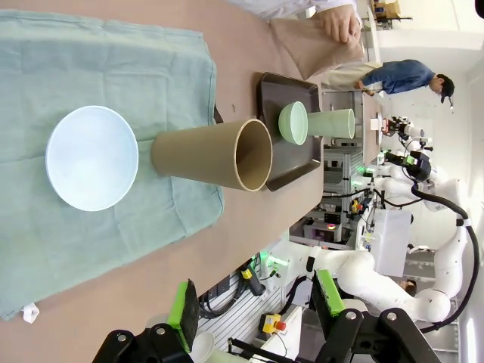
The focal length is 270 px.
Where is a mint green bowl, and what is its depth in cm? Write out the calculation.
Position in the image: (293, 116)
Edges: (293, 103), (293, 143)
Size in pixels = 143 - 103 = 40 px
Physical size ≈ 10.8 cm
Distance = focal length × physical size / size in pixels = 270 × 10.8 / 40 = 72.9 cm
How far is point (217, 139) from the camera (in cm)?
32.2
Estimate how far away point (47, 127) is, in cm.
25.3
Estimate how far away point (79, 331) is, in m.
0.323
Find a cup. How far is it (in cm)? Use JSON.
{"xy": [229, 154], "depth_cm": 30.7}
